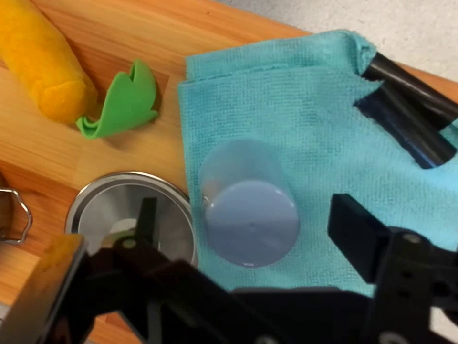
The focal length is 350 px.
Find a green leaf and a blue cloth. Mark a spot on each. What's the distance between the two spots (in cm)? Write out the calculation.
Green leaf: pixel (128, 102), depth ≈ 18.7 cm
Blue cloth: pixel (322, 123), depth ≈ 19.3 cm
Gap in the image plane ≈ 10.6 cm
Depth gap = 19.3 − 18.7 = 0.6 cm
Straight-line distance = √(gap in the image plane² + depth gap²) = √(10.6² + 0.6²) = 10.6 cm
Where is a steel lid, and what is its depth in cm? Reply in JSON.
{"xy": [97, 209], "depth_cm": 23.8}
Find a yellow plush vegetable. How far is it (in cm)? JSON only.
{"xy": [40, 66], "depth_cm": 18.0}
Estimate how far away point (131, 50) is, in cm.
21.1
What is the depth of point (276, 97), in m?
0.20
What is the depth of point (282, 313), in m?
0.09
